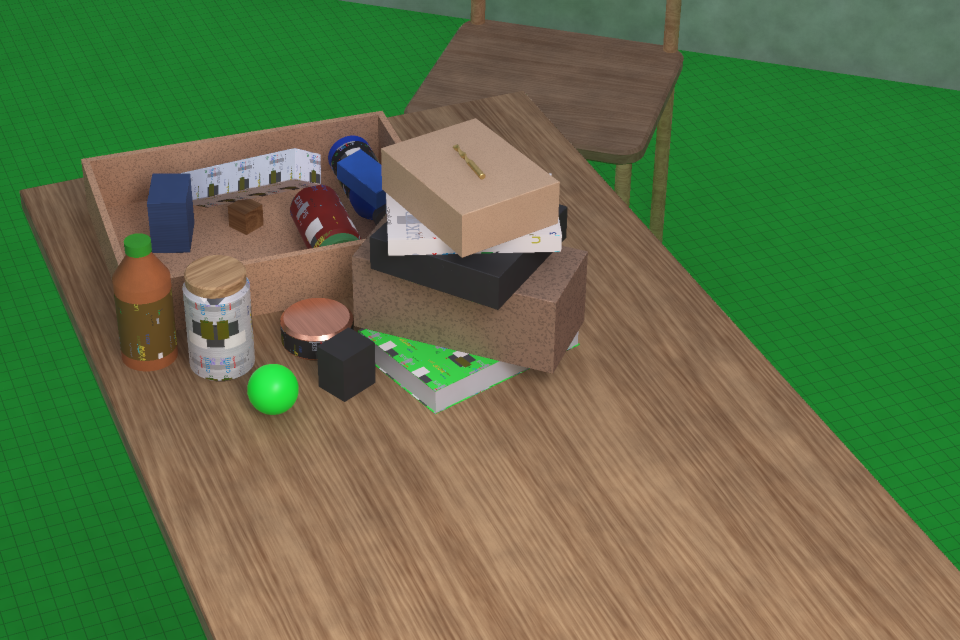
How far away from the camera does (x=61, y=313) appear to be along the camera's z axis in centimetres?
368.0

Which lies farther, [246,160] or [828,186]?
[828,186]

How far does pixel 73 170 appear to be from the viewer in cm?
411.1

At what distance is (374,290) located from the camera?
2167mm

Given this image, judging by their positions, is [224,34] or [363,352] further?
[224,34]

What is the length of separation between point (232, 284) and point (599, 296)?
47.2cm

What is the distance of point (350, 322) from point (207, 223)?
1.064 feet

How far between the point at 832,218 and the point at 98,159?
1986mm

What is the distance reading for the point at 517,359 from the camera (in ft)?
7.040

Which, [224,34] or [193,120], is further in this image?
[224,34]

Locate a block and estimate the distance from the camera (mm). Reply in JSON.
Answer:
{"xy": [171, 213], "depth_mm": 2348}

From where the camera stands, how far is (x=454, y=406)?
2142 mm

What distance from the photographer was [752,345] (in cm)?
224.3

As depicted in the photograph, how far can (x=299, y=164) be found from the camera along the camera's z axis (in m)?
2.321

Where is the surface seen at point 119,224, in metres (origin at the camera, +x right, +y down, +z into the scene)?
(-0.460, -0.122, 2.434)

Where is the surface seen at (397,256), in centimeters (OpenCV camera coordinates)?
(-9.1, -7.0, 210.0)

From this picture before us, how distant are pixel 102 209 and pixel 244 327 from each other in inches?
12.02

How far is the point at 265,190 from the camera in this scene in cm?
237.4
